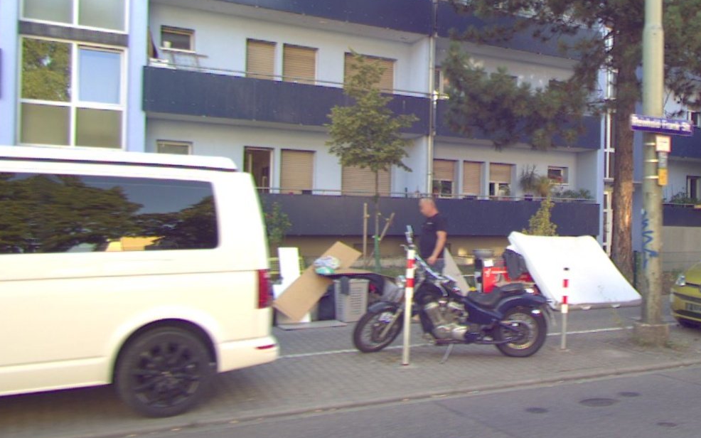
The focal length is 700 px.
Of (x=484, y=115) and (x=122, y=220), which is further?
(x=484, y=115)

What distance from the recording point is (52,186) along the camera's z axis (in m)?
5.60

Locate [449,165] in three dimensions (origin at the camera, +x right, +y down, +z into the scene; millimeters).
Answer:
(3128, -1618, 21659)

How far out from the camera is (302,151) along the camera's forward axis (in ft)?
65.5

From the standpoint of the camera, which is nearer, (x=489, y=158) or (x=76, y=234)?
(x=76, y=234)

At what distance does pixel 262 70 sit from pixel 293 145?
2.08 m

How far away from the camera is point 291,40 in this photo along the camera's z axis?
64.9 feet

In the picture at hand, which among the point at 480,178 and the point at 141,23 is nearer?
the point at 141,23

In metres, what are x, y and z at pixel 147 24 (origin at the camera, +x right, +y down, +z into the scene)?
(-4.87, -4.60, 18.18)

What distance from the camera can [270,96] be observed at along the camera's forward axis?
716 inches

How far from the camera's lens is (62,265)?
218 inches

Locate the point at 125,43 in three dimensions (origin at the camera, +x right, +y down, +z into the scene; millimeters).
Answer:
(-5101, -3918, 17245)

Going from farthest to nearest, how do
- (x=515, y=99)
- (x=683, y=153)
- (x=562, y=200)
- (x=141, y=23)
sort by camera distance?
(x=683, y=153) → (x=562, y=200) → (x=141, y=23) → (x=515, y=99)

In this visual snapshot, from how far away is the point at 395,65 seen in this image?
20.7 m

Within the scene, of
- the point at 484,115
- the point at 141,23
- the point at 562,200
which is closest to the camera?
the point at 484,115

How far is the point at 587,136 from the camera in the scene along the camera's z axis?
72.1 ft

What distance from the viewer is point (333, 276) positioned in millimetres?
10456

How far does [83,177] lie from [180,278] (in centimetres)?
101

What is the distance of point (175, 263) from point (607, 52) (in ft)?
35.6

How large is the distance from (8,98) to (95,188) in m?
12.0

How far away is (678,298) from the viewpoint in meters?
9.16

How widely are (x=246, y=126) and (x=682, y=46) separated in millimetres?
11649

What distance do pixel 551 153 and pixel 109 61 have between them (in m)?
13.5
